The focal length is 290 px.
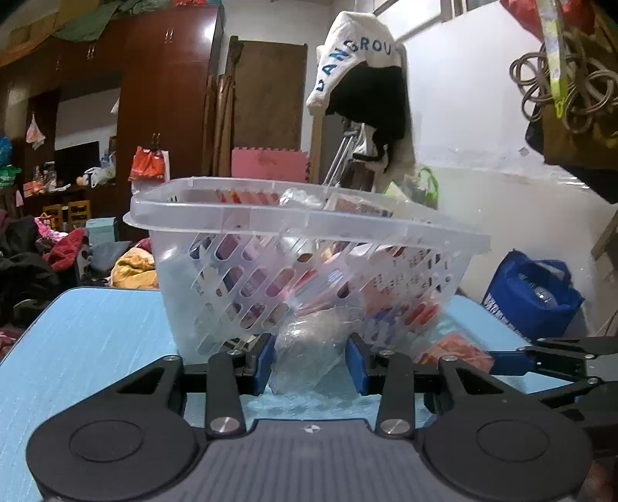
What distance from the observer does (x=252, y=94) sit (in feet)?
7.60

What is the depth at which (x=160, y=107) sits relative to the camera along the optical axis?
1764 millimetres

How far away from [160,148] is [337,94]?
1.57 meters

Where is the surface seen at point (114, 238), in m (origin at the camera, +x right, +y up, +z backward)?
(-1.582, 0.294, -1.936)

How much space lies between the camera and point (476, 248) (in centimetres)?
20.0

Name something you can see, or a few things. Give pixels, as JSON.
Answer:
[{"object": "clear bag", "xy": [309, 348]}]

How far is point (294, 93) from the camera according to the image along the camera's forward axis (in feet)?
7.88

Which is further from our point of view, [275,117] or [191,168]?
[275,117]

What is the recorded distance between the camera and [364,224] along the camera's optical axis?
0.17 meters

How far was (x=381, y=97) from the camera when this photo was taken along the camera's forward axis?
43.41 inches

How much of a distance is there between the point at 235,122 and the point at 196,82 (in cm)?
65.3

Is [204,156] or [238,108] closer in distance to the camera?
[204,156]

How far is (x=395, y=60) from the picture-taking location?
1089mm

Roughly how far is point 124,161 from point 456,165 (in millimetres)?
2313

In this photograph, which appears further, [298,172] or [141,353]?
[298,172]

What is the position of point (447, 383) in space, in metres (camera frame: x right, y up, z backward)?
(0.041, -0.032, -0.075)

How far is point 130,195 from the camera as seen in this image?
195.9cm

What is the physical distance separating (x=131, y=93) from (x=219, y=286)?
8.169 feet
